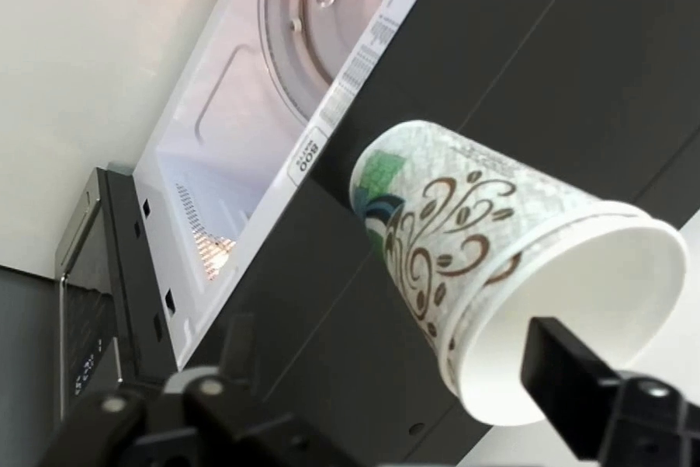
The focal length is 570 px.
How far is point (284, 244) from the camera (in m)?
0.291
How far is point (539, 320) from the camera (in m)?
0.153
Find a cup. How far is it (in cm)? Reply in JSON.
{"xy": [500, 245], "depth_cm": 18.2}
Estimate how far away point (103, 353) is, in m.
0.353
